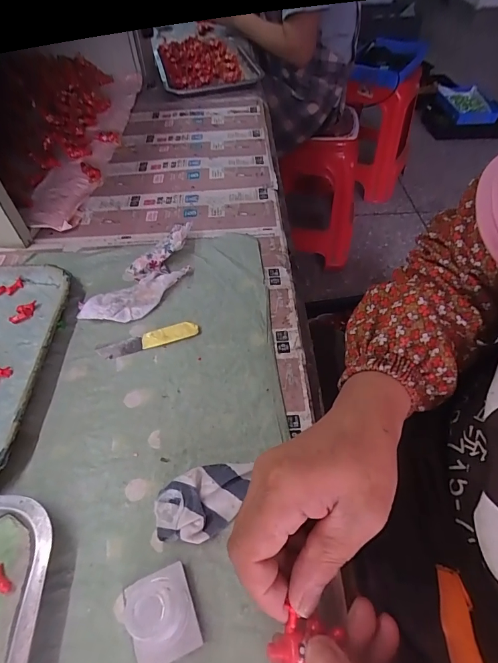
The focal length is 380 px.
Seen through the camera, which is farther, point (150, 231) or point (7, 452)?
point (150, 231)

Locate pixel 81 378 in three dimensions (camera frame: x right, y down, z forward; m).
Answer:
(-0.165, 0.047, 0.374)

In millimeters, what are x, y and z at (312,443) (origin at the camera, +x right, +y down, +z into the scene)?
(38, 66, 222)

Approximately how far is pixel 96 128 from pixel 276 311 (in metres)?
0.51

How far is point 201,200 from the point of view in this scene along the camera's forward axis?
55.0 cm

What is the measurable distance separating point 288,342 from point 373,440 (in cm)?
17.8

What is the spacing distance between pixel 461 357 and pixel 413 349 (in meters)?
0.07

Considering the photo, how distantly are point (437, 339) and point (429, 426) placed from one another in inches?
4.25

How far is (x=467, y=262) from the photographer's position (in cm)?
31.6

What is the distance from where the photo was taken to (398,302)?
0.951ft

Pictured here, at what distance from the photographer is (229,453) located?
325 mm

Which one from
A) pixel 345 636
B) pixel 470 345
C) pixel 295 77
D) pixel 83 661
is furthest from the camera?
pixel 295 77

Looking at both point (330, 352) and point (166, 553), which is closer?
point (166, 553)

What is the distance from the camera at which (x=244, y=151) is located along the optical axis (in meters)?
0.63

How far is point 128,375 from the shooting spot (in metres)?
0.37

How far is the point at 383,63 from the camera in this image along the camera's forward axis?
119.0 cm

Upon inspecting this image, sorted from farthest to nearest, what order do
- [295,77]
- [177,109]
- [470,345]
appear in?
1. [295,77]
2. [177,109]
3. [470,345]

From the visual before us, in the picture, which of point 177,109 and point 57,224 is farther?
point 177,109

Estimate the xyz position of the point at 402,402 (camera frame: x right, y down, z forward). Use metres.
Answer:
(0.106, 0.049, 0.262)

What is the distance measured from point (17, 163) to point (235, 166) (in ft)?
1.06

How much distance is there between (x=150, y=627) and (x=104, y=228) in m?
0.45

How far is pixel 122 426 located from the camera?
1.123 feet

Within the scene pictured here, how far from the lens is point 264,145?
2.106 ft
